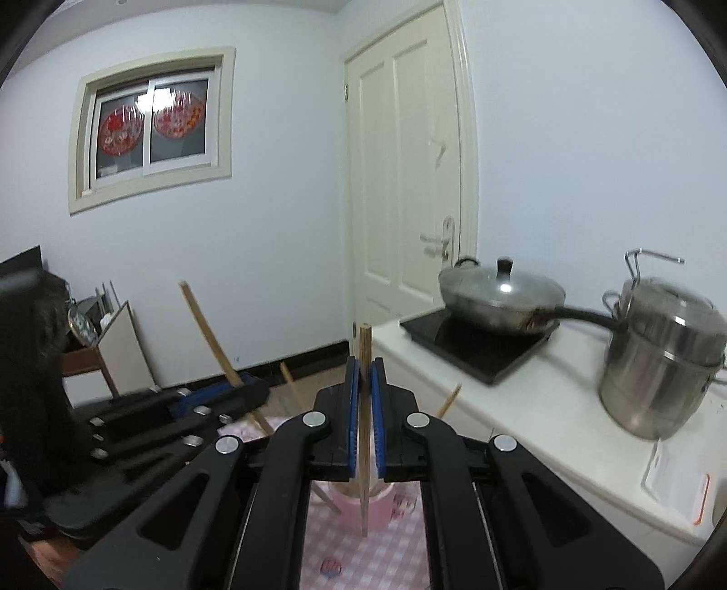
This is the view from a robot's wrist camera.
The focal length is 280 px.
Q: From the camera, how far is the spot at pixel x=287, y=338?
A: Approximately 1.784 m.
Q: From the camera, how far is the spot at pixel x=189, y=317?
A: Approximately 1.420 m.
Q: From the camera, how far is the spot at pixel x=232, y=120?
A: Approximately 1.223 m.
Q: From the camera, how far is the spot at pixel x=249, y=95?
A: Approximately 1.214 m.
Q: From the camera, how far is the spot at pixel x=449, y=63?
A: Approximately 0.768 m.
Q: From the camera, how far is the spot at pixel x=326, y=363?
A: Approximately 1.928 m.
